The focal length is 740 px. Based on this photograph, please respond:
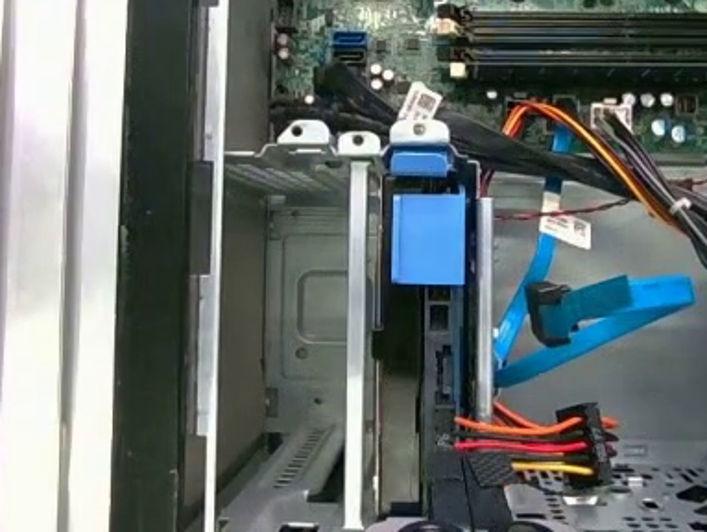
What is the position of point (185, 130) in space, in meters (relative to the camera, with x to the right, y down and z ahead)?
(-0.046, -0.038, 0.204)

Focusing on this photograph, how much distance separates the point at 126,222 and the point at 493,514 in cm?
12.7

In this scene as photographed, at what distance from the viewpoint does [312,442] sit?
339 millimetres

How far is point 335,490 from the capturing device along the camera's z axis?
29.1 centimetres

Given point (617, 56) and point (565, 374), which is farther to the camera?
point (565, 374)

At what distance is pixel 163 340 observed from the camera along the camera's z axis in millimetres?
206

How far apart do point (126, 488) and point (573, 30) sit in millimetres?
270

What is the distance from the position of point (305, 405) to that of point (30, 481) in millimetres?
152

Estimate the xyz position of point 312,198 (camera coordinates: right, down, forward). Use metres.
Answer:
(-0.020, -0.034, 0.370)

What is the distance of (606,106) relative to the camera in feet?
1.050

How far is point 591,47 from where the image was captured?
33.5 centimetres

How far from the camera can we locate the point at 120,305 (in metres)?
0.208

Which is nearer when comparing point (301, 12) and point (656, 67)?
point (656, 67)

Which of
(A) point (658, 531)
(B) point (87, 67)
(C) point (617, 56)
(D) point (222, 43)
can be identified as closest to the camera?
(D) point (222, 43)

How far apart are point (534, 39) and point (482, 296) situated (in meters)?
0.170

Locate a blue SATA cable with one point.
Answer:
(606, 307)

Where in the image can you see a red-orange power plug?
(549, 425)

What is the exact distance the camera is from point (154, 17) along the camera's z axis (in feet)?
0.669

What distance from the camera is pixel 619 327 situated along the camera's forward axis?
0.793ft
